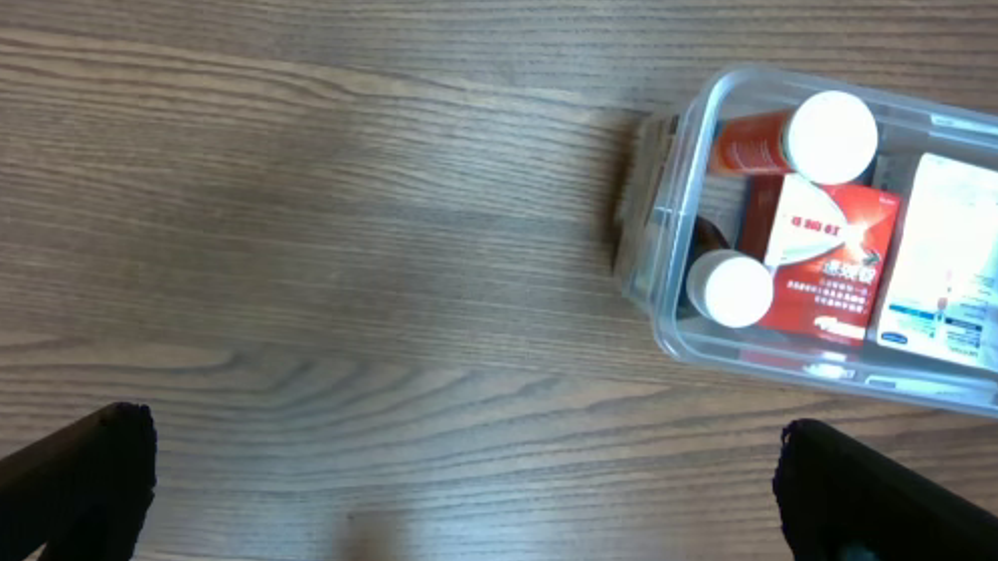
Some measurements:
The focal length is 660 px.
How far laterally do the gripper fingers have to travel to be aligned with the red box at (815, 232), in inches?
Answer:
7.4 in right
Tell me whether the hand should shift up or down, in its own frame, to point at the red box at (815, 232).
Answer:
down
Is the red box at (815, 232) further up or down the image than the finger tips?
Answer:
up
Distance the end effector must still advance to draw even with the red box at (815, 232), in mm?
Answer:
238 mm
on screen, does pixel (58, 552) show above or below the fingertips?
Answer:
below
